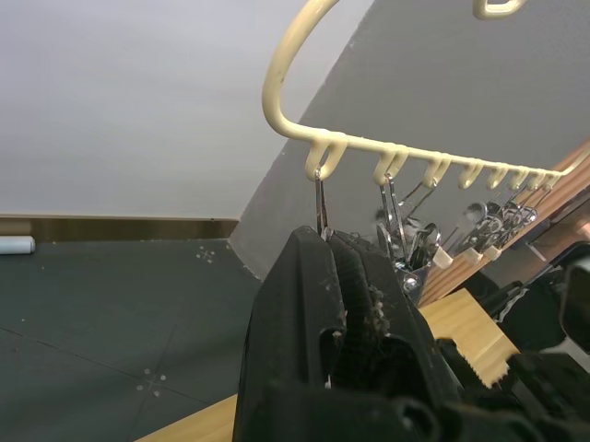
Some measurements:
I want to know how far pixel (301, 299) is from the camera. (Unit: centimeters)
6.6 cm
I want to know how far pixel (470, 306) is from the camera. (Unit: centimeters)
51.9 cm
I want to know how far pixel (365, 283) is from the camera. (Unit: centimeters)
7.3 cm
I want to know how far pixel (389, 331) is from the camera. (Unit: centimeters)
6.4 cm
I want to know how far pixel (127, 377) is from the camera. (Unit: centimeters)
88.3 cm
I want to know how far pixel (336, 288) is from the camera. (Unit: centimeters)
6.9 cm
